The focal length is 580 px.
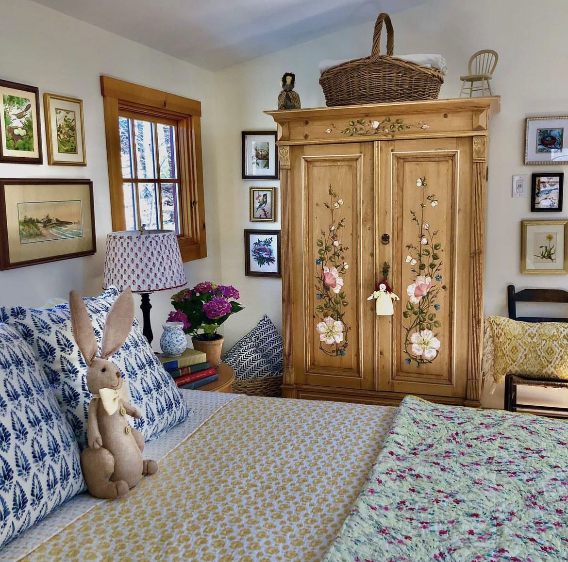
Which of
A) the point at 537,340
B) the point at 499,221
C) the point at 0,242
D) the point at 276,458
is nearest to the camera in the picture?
the point at 276,458

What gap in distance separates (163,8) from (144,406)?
6.37 ft

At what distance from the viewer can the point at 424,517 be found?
1.29 m

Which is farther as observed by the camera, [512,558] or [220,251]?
[220,251]

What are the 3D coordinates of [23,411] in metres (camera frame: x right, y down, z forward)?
(-0.59, 0.30, 1.31)

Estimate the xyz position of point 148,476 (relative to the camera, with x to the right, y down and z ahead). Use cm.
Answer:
(-36, 52, 154)

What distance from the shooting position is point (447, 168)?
2957 millimetres

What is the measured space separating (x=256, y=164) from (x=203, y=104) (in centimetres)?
52

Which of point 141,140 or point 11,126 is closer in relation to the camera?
point 11,126

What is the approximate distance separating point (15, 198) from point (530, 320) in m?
2.88

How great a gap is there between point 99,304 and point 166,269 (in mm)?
706

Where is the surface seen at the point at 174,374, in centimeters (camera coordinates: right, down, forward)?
(-46, 39, 242)

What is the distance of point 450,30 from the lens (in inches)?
137

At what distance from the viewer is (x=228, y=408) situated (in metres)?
2.02

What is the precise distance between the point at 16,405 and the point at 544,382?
8.13ft

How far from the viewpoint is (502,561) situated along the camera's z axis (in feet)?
3.76

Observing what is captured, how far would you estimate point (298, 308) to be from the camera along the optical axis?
331cm

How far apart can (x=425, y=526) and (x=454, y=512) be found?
0.10 meters

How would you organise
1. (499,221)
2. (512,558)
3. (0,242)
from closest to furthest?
(512,558) → (0,242) → (499,221)

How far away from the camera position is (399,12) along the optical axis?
11.7 ft

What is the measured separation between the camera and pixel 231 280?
4.14 m

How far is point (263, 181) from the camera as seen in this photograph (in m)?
3.95

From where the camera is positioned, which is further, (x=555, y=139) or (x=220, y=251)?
(x=220, y=251)
